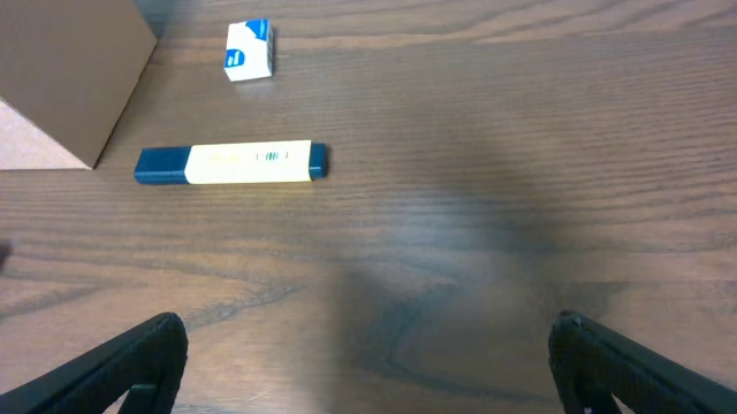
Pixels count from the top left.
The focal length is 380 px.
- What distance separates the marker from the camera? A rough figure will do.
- 22 cm
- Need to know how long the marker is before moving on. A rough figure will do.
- 12 cm
